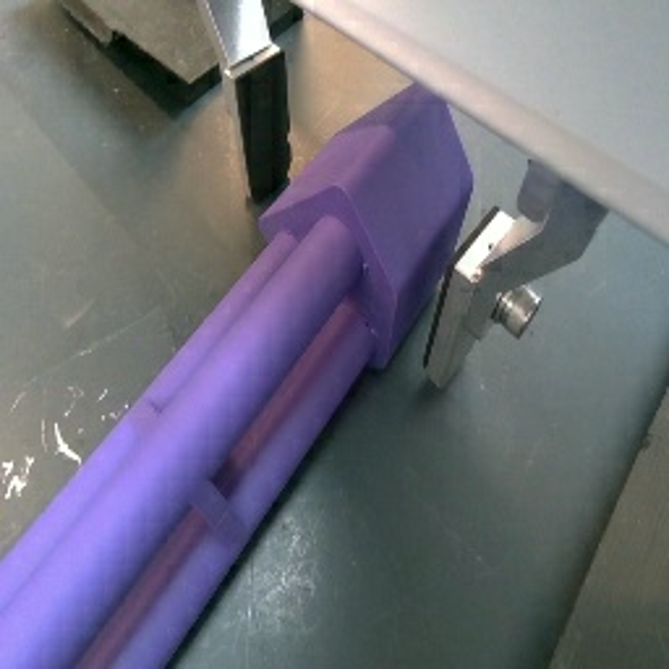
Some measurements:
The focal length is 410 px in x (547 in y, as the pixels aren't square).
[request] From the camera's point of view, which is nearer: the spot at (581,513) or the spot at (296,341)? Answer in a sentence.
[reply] Between the spot at (296,341) and the spot at (581,513), the nearer to the camera turns out to be the spot at (296,341).
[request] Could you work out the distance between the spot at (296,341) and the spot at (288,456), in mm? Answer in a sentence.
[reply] A straight line from the spot at (296,341) to the spot at (288,456) would be 28mm long.
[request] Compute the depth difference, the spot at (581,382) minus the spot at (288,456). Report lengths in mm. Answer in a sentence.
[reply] Along the optical axis, the spot at (581,382) lies beyond the spot at (288,456) by 24mm.
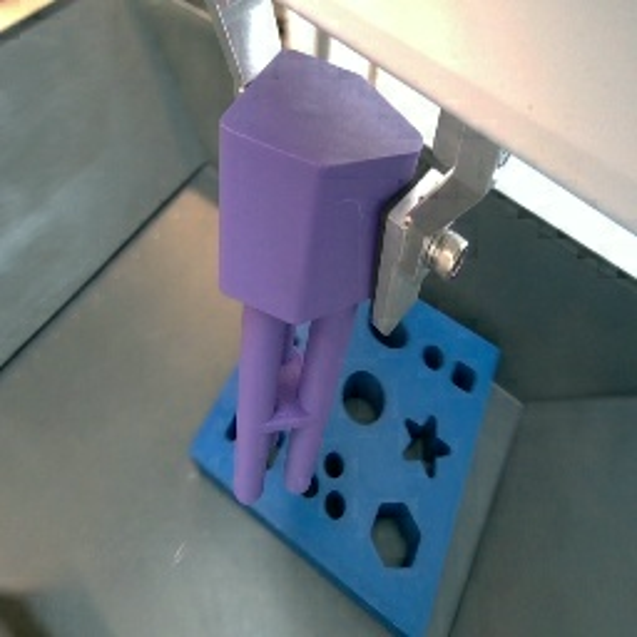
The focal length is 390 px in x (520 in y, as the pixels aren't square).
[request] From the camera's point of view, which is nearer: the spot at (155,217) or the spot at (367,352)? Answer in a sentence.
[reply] Between the spot at (367,352) and the spot at (155,217), the nearer to the camera turns out to be the spot at (367,352).
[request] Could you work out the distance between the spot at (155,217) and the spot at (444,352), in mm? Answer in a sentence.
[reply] A straight line from the spot at (155,217) to the spot at (444,352) would be 396mm long.
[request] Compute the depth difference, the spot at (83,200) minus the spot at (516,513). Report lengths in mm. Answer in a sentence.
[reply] Along the optical axis, the spot at (83,200) lies beyond the spot at (516,513) by 108mm.
